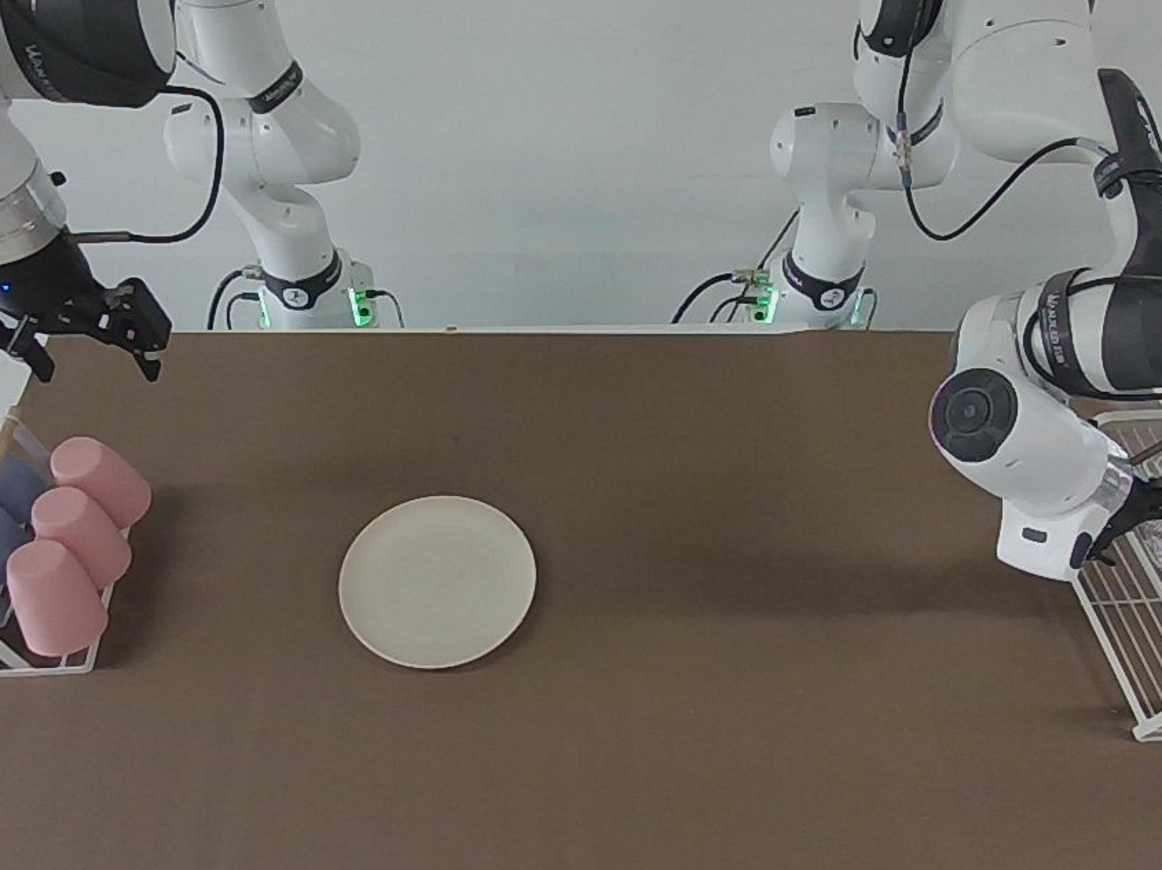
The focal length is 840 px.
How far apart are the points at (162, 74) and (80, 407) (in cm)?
70.4
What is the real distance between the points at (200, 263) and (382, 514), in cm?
115.7
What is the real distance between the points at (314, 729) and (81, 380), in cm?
63.8
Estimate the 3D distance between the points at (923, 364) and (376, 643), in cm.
85.5
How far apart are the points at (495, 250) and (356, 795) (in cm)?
134.5
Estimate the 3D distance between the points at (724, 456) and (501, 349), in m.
0.36
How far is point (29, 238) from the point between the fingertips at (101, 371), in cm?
18.6
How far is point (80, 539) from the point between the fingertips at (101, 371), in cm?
21.6
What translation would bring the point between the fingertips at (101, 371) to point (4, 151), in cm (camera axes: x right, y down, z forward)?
5.1, -11.1, -20.4
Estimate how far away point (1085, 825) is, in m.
0.85
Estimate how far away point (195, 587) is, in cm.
99.0
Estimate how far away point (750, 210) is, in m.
1.83
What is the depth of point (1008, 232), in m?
1.91
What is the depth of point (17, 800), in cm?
84.6
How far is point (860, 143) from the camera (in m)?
1.11
